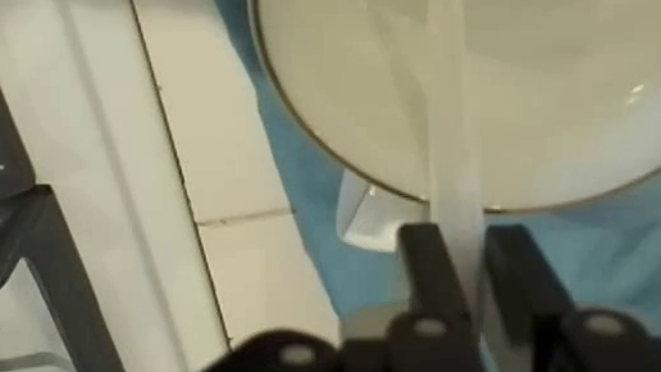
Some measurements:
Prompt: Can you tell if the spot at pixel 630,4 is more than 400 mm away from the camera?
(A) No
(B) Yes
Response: (A) No

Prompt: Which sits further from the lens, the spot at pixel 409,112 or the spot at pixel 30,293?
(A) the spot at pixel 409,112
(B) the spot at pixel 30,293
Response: (B) the spot at pixel 30,293

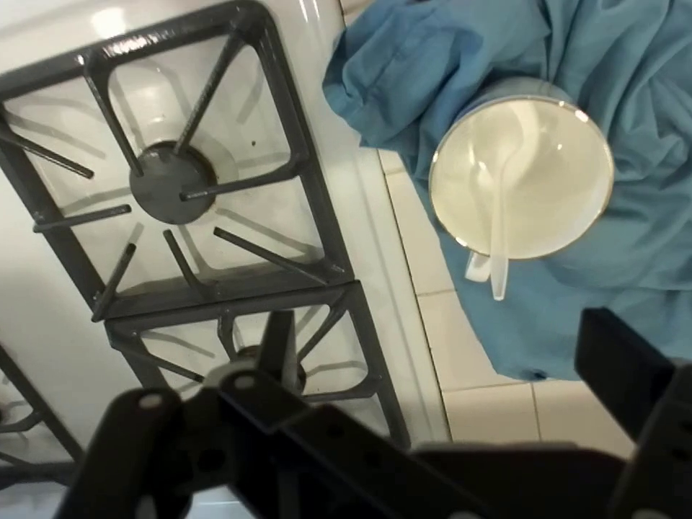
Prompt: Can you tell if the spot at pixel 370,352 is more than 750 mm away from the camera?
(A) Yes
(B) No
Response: (B) No

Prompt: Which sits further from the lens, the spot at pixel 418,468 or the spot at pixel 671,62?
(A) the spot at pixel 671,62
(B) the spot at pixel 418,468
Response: (A) the spot at pixel 671,62

